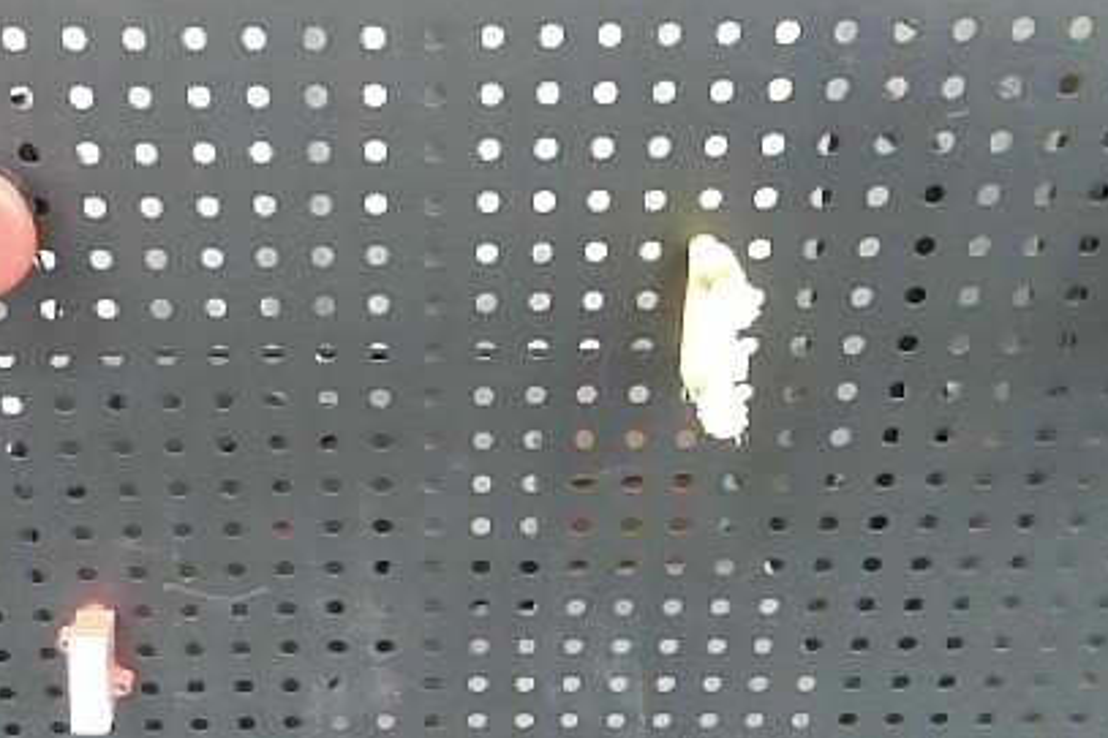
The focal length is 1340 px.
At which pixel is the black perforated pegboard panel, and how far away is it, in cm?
(377, 96), 36.6 cm
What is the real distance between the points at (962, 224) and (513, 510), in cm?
15.9
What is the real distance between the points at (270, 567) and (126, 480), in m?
0.055
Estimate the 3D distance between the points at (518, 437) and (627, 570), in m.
0.061
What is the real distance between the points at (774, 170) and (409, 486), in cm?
14.6
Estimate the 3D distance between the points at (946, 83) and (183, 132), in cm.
21.0
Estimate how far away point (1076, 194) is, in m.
0.383
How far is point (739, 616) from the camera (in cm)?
44.3
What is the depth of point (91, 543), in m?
0.425
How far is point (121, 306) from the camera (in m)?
0.389
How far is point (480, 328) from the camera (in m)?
0.398
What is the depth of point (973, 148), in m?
0.379
